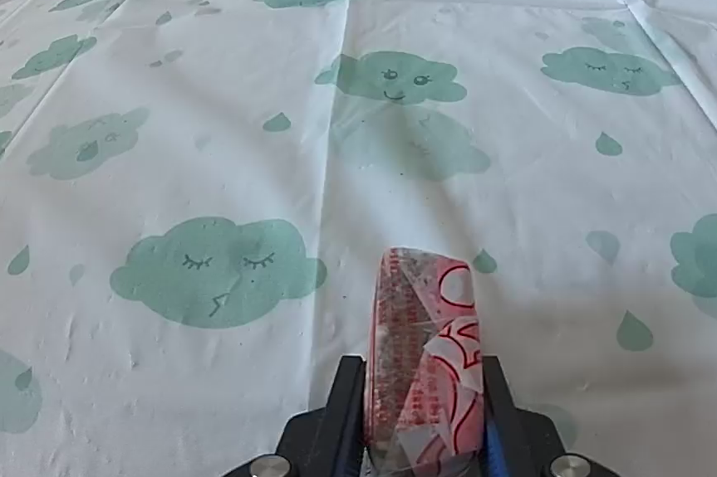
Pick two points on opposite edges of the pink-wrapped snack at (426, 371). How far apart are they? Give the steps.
Physical size ≈ 2.3 cm
Opposite edges: (367, 371), (481, 371)
Apparent size = 481 − 367 = 114 px
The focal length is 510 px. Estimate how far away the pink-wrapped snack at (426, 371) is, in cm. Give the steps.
Distance from the camera = focal length × physical size / apparent size = 510 × 2.3 / 114 = 10.3 cm
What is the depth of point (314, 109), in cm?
20.7
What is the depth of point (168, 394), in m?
0.13
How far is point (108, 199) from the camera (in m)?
0.17
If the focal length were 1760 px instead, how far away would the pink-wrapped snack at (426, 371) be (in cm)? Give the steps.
Distance from the camera = focal length × physical size / apparent size = 1760 × 2.3 / 114 = 35.5 cm
